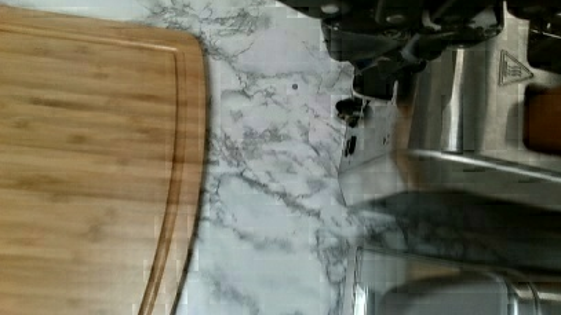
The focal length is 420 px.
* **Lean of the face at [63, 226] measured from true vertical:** 89 deg
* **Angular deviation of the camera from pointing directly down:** 11 deg
